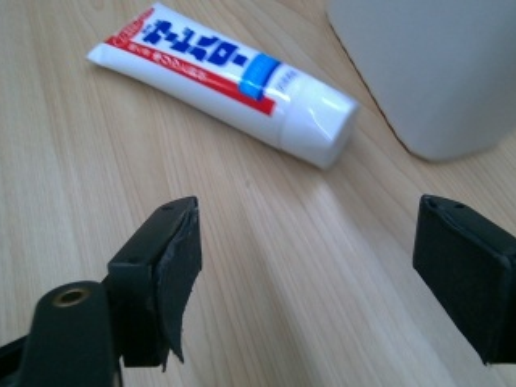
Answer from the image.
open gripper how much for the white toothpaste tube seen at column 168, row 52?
~0.039 m
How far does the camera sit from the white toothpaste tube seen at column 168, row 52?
~0.185 m
